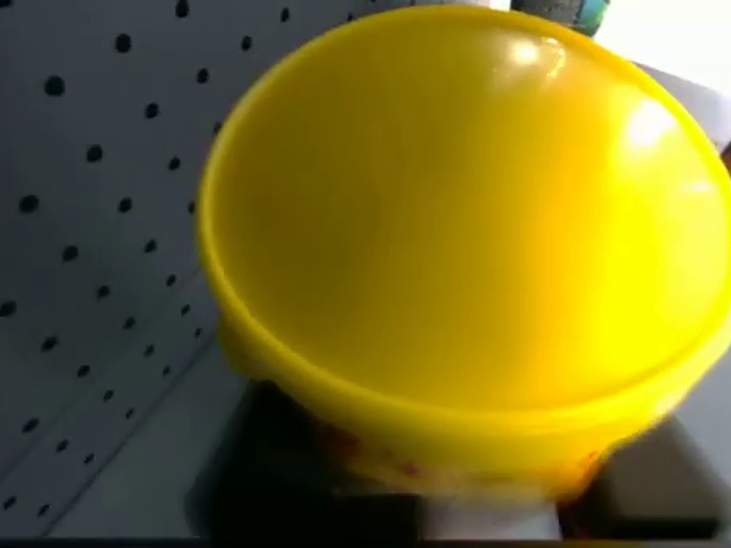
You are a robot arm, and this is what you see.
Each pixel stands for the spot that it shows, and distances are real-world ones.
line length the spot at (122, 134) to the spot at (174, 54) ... 1.5 inches
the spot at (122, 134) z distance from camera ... 7.5 inches
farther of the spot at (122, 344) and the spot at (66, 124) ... the spot at (122, 344)
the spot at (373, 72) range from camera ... 2.8 inches
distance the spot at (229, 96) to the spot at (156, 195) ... 2.2 inches
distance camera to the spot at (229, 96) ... 9.2 inches
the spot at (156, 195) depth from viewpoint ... 8.6 inches
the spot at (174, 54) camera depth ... 7.8 inches
